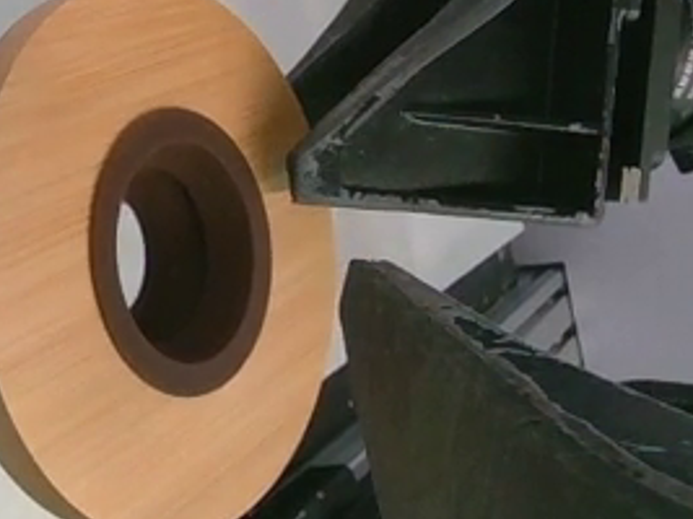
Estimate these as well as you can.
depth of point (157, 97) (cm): 23
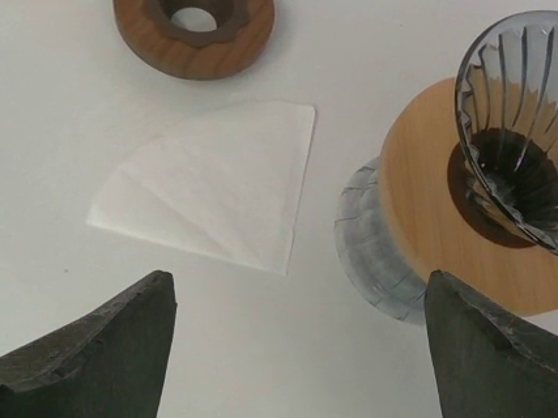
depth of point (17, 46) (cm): 35
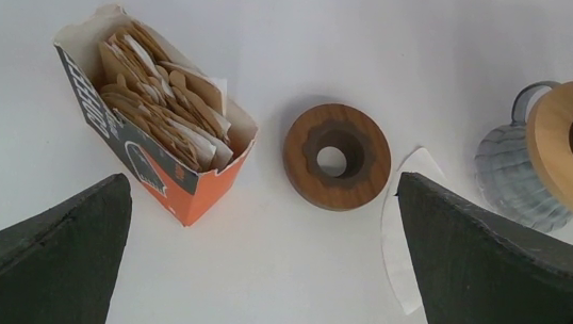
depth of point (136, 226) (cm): 39
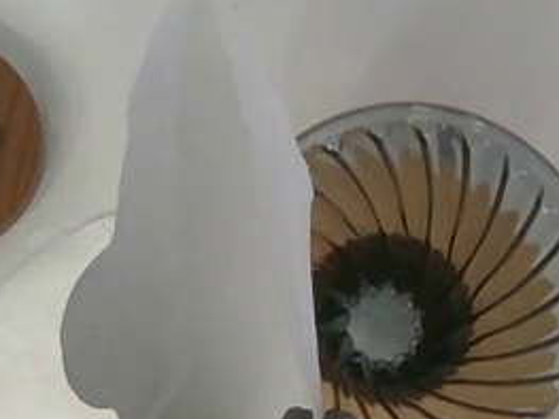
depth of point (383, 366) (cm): 31
